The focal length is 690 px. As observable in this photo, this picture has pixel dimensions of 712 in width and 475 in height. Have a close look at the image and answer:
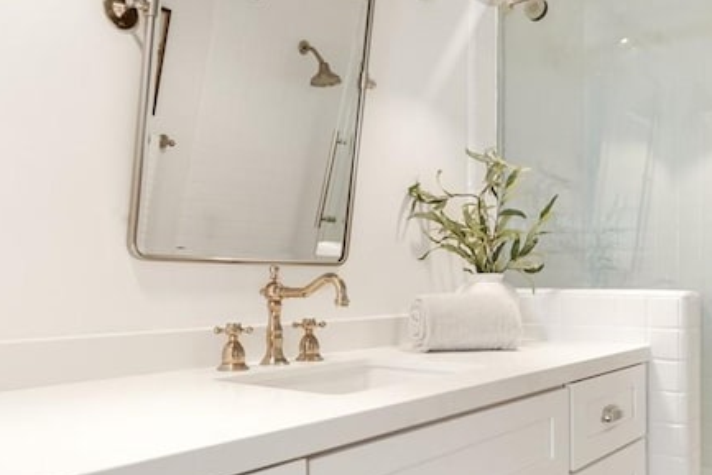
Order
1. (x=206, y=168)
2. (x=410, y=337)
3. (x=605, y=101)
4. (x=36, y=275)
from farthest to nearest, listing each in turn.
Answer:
(x=605, y=101), (x=410, y=337), (x=206, y=168), (x=36, y=275)

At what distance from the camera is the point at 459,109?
6.63 feet

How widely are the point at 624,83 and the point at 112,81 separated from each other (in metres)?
1.40

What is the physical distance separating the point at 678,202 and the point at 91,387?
1.51m

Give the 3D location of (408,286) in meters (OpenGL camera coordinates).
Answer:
(0.14, -0.13, -1.80)

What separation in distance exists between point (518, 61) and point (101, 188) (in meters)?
1.42

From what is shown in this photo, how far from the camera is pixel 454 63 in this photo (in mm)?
2001

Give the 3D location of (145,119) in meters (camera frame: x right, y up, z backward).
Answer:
(-0.35, 0.20, -1.19)

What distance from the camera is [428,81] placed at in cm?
190

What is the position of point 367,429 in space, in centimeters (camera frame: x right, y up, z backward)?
(1, -23, -82)

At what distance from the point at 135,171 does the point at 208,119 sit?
7.1 inches

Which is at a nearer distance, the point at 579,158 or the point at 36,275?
the point at 36,275

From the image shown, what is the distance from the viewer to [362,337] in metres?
1.61

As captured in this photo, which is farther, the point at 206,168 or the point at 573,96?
the point at 573,96

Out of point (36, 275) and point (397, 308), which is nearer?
point (36, 275)

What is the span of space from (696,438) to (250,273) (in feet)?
3.83

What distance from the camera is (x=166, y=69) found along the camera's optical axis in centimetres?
122

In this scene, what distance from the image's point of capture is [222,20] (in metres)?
1.31

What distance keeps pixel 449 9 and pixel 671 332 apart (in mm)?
1073

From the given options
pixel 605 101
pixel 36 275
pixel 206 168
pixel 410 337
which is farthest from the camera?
pixel 605 101

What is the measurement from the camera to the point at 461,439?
97 cm

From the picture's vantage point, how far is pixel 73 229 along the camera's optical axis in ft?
3.64

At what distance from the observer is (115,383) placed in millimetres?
1076
